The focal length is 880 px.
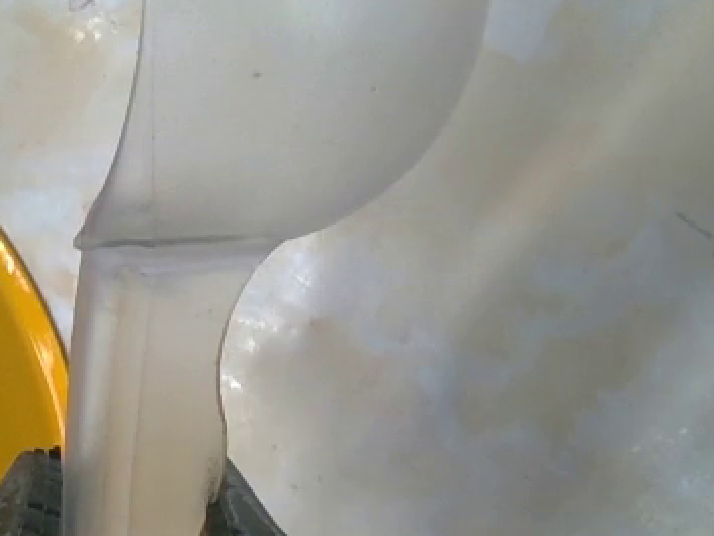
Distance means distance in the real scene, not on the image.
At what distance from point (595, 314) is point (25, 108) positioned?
13.5 cm

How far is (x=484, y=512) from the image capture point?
7.46 inches

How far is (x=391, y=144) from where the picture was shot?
0.18 m

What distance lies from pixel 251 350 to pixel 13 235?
2.66 inches

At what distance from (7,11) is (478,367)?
0.14 metres

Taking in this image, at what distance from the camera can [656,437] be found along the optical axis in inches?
7.18

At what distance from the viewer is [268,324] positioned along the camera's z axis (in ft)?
0.64

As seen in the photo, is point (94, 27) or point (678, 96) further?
point (94, 27)

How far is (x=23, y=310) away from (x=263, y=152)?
0.251 feet

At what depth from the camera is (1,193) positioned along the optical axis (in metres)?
0.21

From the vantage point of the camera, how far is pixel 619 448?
184mm

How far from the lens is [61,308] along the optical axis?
20.5 centimetres

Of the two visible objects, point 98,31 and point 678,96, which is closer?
point 678,96

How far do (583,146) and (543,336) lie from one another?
0.04 m

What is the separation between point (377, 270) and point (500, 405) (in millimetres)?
37

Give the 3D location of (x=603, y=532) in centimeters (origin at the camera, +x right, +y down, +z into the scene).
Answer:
(4.8, 5.3, 18.5)

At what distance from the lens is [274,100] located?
0.573ft

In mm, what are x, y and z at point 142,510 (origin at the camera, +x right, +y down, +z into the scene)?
(-34, 39, 136)

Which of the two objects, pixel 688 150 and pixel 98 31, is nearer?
pixel 688 150

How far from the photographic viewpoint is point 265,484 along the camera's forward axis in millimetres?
199

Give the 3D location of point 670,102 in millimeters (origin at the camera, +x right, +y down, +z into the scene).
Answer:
(55, -29, 179)
